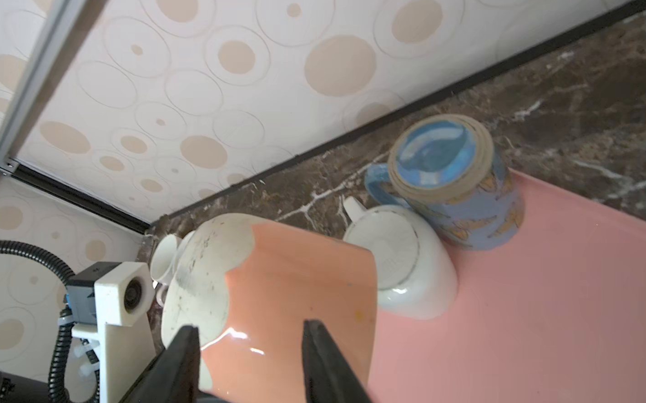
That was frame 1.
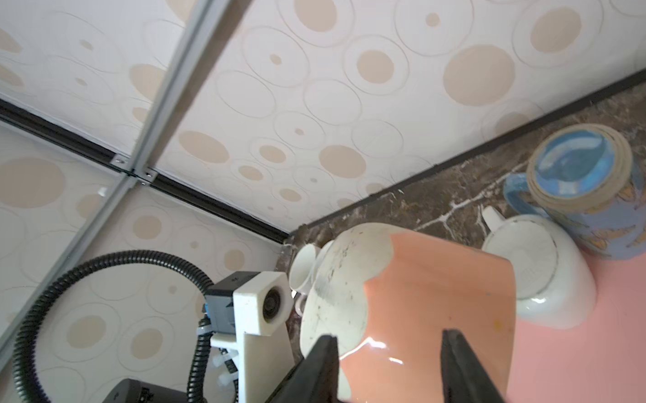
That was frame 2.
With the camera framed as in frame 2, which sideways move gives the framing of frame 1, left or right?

Right.

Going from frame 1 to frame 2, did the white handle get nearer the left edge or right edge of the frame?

Right edge.

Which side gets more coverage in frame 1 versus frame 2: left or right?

Right.

